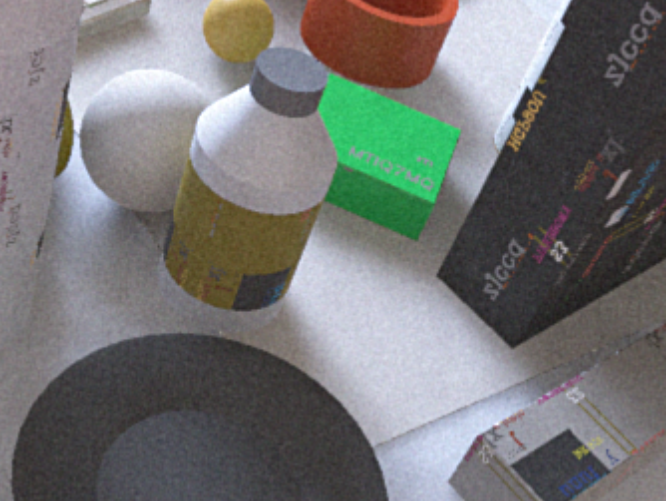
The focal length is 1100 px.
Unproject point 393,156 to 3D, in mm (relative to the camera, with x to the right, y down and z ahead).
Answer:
(33, -51, 596)

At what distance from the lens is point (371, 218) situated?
59.4 centimetres

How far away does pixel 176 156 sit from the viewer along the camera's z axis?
505mm

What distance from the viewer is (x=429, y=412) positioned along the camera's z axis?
0.509 meters

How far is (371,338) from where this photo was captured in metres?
0.532

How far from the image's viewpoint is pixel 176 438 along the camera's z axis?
45.1 cm

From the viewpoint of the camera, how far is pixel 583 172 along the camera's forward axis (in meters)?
0.493

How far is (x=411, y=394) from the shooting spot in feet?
1.685

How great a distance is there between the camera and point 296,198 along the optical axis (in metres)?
0.456
